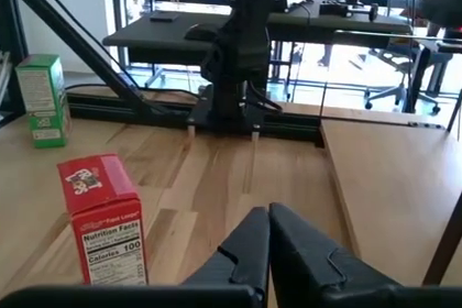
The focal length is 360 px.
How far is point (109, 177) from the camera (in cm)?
24.5
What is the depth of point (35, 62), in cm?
48.7
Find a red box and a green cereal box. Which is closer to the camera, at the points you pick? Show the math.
Red box: at (103, 206), depth ~ 22.0 cm
Green cereal box: at (40, 73), depth ~ 47.5 cm
Depths: 22.0 < 47.5
Closer: red box
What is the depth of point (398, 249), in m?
0.31
